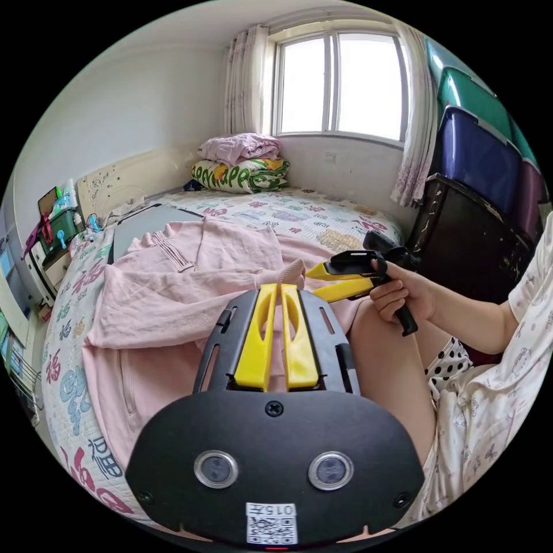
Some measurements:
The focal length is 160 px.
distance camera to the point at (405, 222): 4.4 ft
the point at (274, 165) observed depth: 6.0 ft
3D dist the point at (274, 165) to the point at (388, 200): 4.9 ft
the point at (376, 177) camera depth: 4.5 ft
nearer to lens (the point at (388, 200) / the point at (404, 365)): The point at (404, 365)
